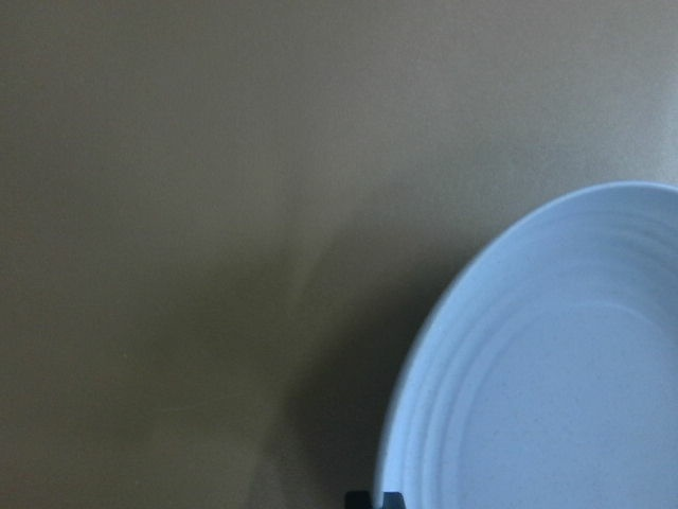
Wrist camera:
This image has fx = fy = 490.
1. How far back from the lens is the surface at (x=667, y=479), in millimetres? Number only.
220
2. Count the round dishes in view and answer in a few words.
One dish
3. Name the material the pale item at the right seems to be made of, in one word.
Plastic
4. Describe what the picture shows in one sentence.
A pale, bluish-white round dish with ridges around its inner rim sits on a plain brownish-grey surface, partly cut off by the right side of the picture.
